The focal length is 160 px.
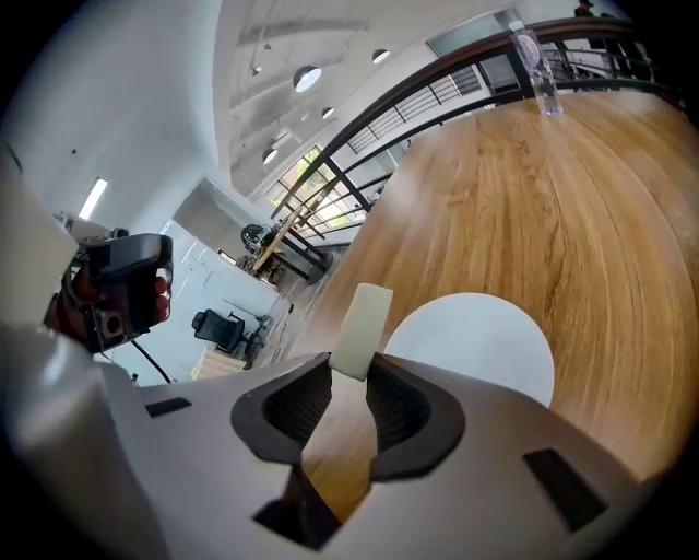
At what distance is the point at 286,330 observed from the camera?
81.68 inches

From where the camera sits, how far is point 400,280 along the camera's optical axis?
0.232m

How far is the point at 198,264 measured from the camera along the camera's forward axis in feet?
7.224

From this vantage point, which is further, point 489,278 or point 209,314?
point 209,314

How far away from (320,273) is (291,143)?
17.197ft

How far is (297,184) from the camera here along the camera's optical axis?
1630 millimetres

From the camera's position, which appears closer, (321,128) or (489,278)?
(489,278)

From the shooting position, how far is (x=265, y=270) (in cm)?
383.6

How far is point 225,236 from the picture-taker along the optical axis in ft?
13.985

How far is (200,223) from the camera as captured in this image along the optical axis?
362.5 centimetres

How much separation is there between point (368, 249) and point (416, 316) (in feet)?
0.612

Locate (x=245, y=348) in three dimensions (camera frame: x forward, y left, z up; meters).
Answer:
(2.482, 1.813, -1.290)

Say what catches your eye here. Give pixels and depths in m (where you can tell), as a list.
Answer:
- wooden table (590, 209)
- round white plate (481, 340): 0.119 m
- clear plastic bottle (537, 69)

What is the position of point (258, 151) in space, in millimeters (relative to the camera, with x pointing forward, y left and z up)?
(3992, 2770, 3809)

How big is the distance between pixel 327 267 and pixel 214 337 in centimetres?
220.3

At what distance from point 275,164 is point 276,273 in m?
3.756

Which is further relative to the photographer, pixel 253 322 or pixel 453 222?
pixel 253 322

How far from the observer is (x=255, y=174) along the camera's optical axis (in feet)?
14.077
